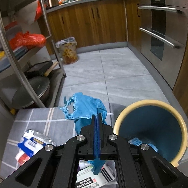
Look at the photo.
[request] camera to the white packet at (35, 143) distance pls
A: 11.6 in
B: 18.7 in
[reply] A
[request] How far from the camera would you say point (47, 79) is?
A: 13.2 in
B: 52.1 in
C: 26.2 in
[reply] C
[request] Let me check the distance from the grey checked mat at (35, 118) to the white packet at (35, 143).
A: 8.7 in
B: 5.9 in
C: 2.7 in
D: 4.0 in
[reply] B
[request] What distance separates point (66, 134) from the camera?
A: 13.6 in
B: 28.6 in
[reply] A
